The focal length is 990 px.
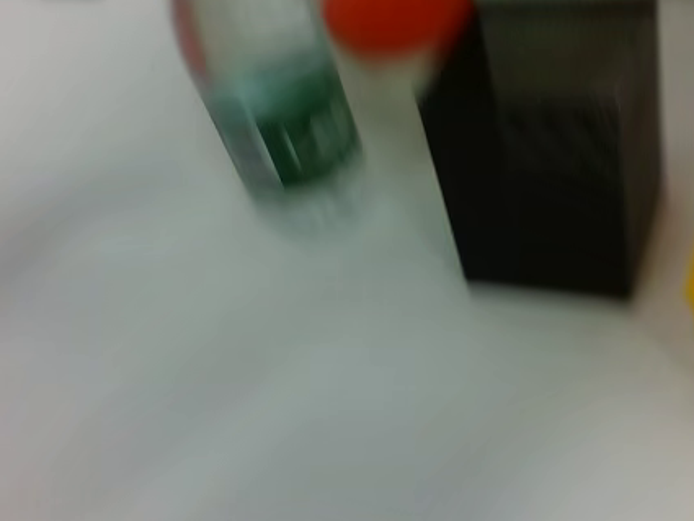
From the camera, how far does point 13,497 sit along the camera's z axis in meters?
0.413

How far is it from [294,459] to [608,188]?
15.8 cm

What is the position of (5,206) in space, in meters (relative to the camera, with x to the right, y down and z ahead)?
(-0.186, -0.030, 0.563)

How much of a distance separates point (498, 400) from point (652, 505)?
0.072 meters

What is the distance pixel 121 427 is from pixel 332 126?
0.511 feet

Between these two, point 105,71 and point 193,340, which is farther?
point 105,71

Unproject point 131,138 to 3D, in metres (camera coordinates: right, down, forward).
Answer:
(-0.123, -0.071, 0.583)

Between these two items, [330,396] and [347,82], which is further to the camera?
[347,82]

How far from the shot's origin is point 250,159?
0.435 m

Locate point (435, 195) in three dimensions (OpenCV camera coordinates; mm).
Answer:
(42, -32, 474)

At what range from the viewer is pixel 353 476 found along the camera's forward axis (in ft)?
1.229

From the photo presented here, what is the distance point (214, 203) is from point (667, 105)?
233 millimetres

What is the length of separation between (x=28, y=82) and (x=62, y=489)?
1.114 ft

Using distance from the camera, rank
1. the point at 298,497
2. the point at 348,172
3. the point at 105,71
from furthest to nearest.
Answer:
the point at 105,71 → the point at 348,172 → the point at 298,497

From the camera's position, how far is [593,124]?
329 millimetres

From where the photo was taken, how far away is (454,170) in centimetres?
37.2

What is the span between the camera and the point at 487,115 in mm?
345

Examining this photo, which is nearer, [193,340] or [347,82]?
[193,340]

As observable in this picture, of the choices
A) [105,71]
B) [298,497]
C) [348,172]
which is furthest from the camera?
[105,71]

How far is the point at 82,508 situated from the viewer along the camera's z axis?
0.399 m

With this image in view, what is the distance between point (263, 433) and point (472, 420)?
0.085m

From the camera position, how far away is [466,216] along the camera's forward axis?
39.0cm

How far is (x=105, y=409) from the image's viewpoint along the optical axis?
1.423 feet
